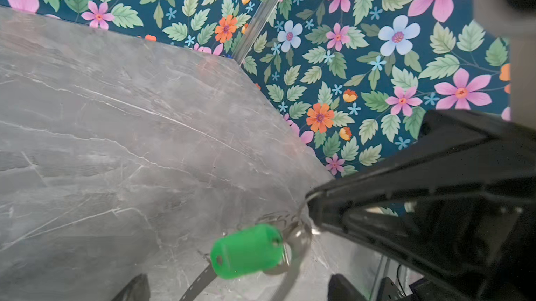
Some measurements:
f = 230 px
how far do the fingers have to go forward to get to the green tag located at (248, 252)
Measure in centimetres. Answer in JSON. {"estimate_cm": 2.2}
